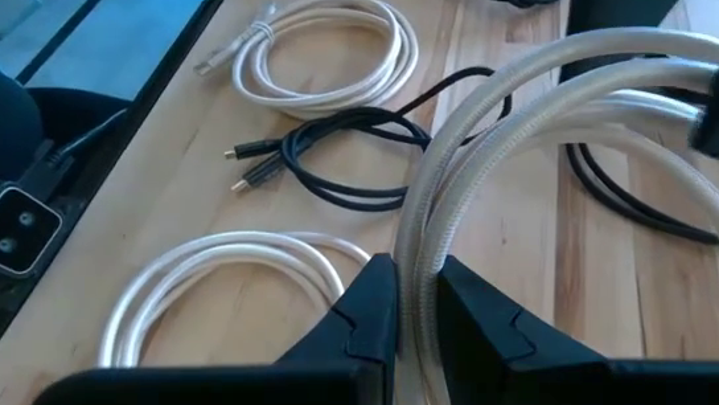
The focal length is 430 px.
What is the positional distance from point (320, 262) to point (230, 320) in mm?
64

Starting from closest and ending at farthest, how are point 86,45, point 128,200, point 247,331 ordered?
point 247,331 < point 128,200 < point 86,45

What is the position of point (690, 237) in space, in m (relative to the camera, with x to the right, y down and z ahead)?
(0.193, 0.020, 0.239)

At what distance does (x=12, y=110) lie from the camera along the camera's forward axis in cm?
59.1

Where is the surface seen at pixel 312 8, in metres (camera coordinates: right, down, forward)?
(-0.041, -0.172, 0.379)

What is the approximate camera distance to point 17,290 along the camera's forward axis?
0.278 metres

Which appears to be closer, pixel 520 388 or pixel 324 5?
pixel 520 388

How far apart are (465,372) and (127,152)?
32.9cm

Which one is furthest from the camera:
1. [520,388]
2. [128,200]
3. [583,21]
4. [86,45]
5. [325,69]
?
[86,45]

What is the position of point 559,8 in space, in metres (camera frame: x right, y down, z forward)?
(0.174, -0.168, 0.359)

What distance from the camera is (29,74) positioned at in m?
1.864

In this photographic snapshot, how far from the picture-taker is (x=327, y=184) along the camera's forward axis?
0.856 feet

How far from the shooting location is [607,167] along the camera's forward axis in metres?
0.273

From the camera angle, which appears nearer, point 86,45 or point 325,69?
point 325,69

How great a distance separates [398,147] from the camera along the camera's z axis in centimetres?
30.3

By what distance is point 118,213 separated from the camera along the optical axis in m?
0.302

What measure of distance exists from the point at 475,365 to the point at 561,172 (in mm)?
240

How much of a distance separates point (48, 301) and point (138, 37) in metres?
1.968

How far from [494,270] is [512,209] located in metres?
0.043

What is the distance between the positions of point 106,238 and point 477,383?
0.294m

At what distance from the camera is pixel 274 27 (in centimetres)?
37.0

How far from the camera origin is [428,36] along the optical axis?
1.182 feet

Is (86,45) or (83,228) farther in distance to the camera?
(86,45)
